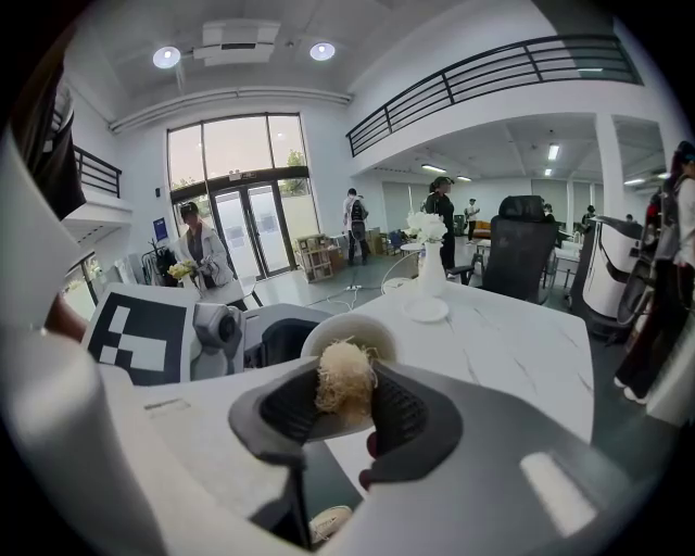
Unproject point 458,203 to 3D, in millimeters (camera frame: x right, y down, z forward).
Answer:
(4094, -2759, 5157)

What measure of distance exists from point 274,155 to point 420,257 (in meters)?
4.667

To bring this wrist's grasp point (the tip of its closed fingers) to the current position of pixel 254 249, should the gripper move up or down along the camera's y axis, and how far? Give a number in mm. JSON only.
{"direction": "up", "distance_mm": 748}

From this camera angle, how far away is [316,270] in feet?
10.567

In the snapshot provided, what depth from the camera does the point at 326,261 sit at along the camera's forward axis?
10.781 feet

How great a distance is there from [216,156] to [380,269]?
468.1cm

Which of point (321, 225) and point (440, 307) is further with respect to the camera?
point (321, 225)

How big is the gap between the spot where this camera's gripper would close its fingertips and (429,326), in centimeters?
41.3

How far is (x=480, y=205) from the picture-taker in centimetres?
477.9

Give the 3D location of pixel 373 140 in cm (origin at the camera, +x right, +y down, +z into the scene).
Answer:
(58.9, -337.4, 333.3)

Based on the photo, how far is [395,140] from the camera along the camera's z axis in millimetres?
2721

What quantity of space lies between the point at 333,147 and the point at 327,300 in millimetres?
4118

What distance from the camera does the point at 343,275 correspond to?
11.087 feet

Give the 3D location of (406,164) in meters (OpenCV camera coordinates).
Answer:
(1.665, -3.269, 4.056)

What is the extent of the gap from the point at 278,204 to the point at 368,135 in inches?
113.08

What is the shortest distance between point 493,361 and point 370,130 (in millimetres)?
4586

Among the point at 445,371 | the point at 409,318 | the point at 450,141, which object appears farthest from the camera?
the point at 450,141

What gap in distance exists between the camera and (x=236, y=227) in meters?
3.403

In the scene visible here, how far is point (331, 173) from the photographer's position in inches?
155.35

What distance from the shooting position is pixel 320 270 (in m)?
3.270

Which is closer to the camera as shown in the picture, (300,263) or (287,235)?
(300,263)

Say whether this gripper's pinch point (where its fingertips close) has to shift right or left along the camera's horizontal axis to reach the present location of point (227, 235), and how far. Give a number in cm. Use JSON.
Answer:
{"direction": "left", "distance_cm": 289.5}

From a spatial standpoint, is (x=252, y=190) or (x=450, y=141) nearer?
(x=450, y=141)

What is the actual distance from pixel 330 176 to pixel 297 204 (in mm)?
1174

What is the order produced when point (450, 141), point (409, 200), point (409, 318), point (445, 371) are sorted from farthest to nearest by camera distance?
point (409, 200)
point (450, 141)
point (409, 318)
point (445, 371)

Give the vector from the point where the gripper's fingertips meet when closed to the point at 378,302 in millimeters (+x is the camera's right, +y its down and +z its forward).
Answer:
(119, 42, 507)

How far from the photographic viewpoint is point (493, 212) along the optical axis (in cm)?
442.8
